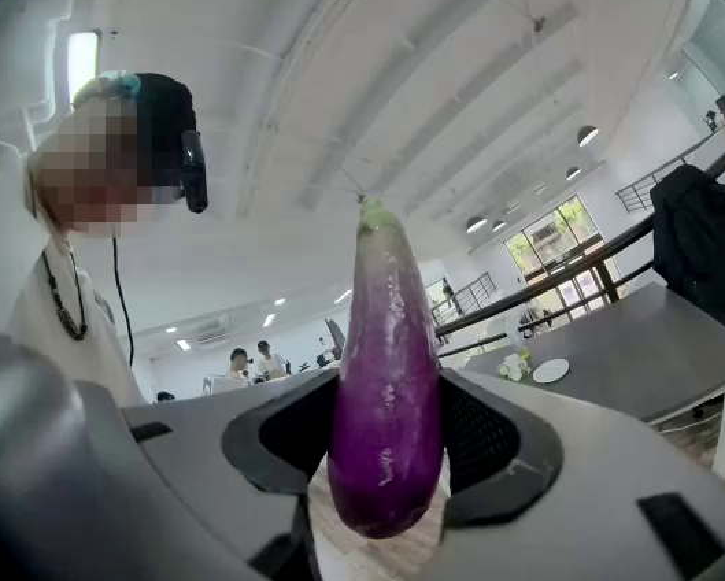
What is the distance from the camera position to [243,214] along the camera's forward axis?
2.657 meters

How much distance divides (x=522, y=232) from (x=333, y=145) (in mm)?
6927

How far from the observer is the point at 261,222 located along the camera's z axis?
114.69 inches

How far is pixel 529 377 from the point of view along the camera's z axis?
68.8 cm

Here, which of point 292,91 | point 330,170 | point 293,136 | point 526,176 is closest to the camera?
point 292,91

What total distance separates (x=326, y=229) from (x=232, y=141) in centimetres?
212.5

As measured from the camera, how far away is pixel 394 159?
10.803ft

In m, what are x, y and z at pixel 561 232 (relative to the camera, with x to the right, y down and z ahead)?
(6.493, -1.823, 4.855)

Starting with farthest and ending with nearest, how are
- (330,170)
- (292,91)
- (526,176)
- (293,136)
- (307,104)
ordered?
(526,176)
(330,170)
(293,136)
(307,104)
(292,91)

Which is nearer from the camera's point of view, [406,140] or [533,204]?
[406,140]

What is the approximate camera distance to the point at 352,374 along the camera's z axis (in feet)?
0.279

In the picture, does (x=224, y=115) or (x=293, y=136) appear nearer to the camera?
(x=224, y=115)

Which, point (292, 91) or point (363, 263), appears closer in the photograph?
point (363, 263)

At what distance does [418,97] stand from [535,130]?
327.4cm

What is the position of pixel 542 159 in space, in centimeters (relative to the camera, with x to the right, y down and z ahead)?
(494.0, -361.9, 384.5)

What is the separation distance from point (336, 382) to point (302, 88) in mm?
2677

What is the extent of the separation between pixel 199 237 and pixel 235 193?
730mm

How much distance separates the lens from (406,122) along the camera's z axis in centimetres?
257.5

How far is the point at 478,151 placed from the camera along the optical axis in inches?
132.06

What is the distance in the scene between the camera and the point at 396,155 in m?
3.217

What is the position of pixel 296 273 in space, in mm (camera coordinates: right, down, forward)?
(-962, -242, 2998)

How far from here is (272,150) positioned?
75.45 inches

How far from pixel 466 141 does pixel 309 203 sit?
3.335 metres
